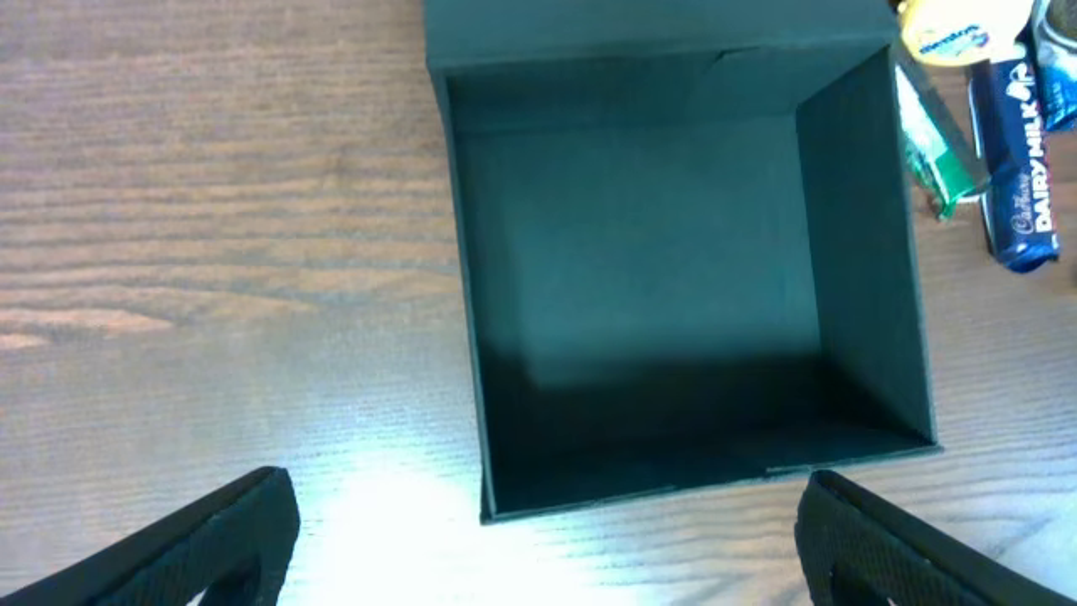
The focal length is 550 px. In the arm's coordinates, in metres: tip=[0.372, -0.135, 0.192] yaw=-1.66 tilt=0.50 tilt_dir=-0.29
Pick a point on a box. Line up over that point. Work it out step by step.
Box: at (690, 255)
Going straight down, the gripper lands at: (498, 377)
Error right in the picture ≈ 0.106 m
Error up in the picture ≈ 0.069 m
Picture right, in the arm's axes = (cos(yaw), sin(yaw)) = (cos(-1.66), sin(-1.66)) = (-0.089, -0.996)
Picture up, in the arm's axes = (-sin(yaw), cos(yaw)) = (0.996, -0.089)
Move = error right × picture right + error up × picture up = 0.106 × (-0.089, -0.996) + 0.069 × (0.996, -0.089) = (0.059, -0.112) m
Target = tip + move = (0.372, -0.135) + (0.059, -0.112) = (0.431, -0.247) m
Length of the move = √(0.059² + (-0.112)²) = 0.127 m
Lined up before moving (within 0.02 m)? 0.127 ≥ 0.02, so no
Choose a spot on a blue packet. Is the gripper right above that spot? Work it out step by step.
Blue packet: at (1003, 95)
Going straight down, the gripper lands at: (498, 377)
Error right in the picture ≈ 0.282 m
Error up in the picture ≈ 0.161 m
Picture right, in the arm's axes = (cos(yaw), sin(yaw)) = (cos(-1.66), sin(-1.66)) = (-0.089, -0.996)
Picture up, in the arm's axes = (-sin(yaw), cos(yaw)) = (0.996, -0.089)
Move = error right × picture right + error up × picture up = 0.282 × (-0.089, -0.996) + 0.161 × (0.996, -0.089) = (0.135, -0.295) m
Target = tip + move = (0.372, -0.135) + (0.135, -0.295) = (0.507, -0.430) m
Length of the move = √(0.135² + (-0.295)²) = 0.324 m
Lined up (within 0.02 m)? 0.324 ≥ 0.02, so no
